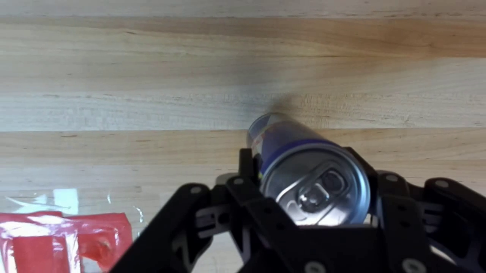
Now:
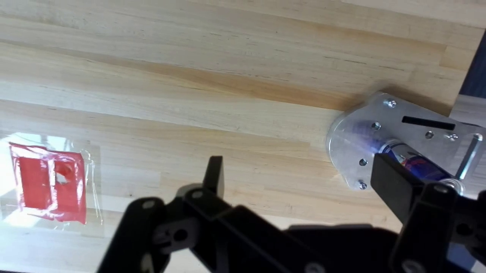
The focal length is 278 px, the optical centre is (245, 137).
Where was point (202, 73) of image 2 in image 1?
[341, 25]
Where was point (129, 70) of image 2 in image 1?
[207, 40]
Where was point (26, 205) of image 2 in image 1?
out of view
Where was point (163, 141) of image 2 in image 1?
hidden
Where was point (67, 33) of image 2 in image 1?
out of view
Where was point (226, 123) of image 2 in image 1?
[385, 114]
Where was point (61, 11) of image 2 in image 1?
out of view
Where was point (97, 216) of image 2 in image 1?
out of view
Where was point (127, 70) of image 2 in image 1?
[203, 40]
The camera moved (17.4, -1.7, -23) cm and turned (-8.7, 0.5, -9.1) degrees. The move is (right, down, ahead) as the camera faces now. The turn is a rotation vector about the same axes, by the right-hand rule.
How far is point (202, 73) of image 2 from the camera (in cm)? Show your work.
Match in image 1: (341, 25)
Lens distortion: small
Corrected for the turn = (341, 25) rotated by (8.7, -0.5, 9.1) degrees = (366, -9)
Shift in x = 366 - 202 = 164 px
Pixels from centre = 366 - 245 = 121 px
Depth = (focal length * move right - pixels from centre * move ahead) / shift = (278 * 17.4 - 121 * (-23)) / 164 = (4837.2 - (-2783)) / 164 = 7620.2 / 164 = 46.5 cm
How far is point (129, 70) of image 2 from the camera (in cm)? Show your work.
Match in image 1: (207, 40)
Lens distortion: small
Corrected for the turn = (207, 40) rotated by (8.7, -0.5, 9.1) degrees = (222, -16)
Shift in x = 222 - 129 = 93 px
Pixels from centre = 222 - 245 = -23 px
Depth = (focal length * move right - pixels from centre * move ahead) / shift = (278 * 17.4 - (-23) * (-23)) / 93 = (4837.2 - 529) / 93 = 4308.2 / 93 = 46.3 cm
